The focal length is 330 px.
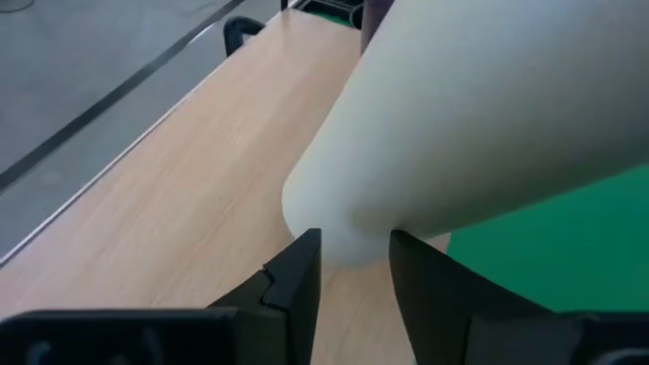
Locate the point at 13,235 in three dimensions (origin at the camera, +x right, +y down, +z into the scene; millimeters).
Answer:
(-1085, 173, 1125)

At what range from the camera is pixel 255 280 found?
70 millimetres

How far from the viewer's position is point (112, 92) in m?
1.560

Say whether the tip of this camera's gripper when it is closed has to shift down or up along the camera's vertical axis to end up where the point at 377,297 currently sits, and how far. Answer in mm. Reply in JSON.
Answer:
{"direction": "down", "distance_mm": 38}

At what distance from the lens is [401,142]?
0.298 feet

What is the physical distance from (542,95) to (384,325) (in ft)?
0.430

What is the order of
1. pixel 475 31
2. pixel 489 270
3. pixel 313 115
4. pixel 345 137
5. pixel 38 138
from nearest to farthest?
pixel 475 31 → pixel 345 137 → pixel 313 115 → pixel 489 270 → pixel 38 138

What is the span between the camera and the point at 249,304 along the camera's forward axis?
5.9 centimetres

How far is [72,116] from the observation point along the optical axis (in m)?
1.457

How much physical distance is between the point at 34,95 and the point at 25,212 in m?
0.668

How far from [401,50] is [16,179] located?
1684mm

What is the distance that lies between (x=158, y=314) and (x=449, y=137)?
0.071m

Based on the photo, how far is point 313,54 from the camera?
26.9 centimetres

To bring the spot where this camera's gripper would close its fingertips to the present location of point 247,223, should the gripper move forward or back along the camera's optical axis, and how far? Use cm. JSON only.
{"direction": "forward", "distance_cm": 7.6}

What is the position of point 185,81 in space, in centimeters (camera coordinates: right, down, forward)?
(-71.6, -52.4, 164.3)

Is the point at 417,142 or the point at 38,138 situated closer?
the point at 417,142

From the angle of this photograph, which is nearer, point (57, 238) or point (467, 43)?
point (467, 43)

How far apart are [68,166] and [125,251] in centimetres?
147.0

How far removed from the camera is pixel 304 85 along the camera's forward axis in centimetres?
24.9

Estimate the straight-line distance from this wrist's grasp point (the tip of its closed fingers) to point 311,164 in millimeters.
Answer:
43

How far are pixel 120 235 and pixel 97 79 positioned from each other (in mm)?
1842

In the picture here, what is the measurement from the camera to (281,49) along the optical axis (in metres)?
0.273

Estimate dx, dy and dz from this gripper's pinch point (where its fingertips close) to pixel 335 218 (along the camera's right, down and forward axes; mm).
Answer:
(-7, -6, 18)

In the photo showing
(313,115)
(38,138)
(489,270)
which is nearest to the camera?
(313,115)

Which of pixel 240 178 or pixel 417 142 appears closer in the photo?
pixel 417 142

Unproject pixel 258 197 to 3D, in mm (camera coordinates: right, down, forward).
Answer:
(-41, 7, 195)

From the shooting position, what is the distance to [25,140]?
4.463ft
